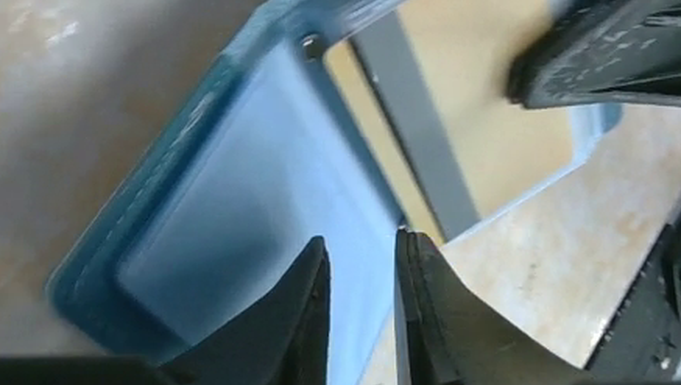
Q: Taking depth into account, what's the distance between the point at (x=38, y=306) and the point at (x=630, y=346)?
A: 36.5 centimeters
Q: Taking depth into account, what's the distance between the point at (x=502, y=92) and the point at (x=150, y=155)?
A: 9.1 centimeters
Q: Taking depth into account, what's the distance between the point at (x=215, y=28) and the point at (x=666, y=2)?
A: 11.2 centimeters
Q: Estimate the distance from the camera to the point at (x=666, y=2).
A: 16.1 centimeters
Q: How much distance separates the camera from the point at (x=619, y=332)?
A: 39.6 centimeters
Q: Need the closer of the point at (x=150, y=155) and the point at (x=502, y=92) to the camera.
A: the point at (x=150, y=155)
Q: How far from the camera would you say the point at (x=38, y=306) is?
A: 14.5 centimeters
